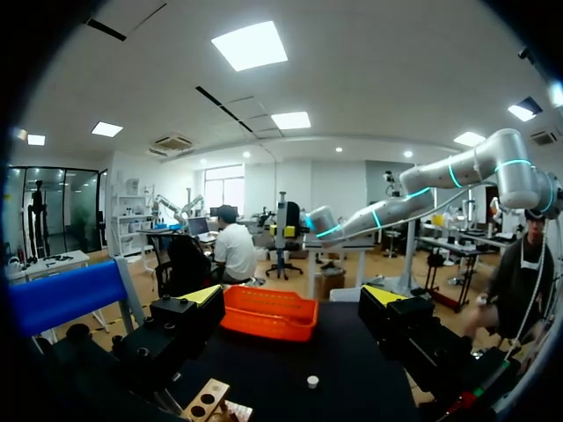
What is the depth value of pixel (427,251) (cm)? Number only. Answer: 410.9
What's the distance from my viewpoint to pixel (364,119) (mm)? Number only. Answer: 2680
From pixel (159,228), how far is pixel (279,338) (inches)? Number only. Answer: 133.2
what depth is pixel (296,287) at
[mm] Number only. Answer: 2540
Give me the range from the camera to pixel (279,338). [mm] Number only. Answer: 433
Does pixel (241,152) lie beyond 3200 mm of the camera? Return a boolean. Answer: True
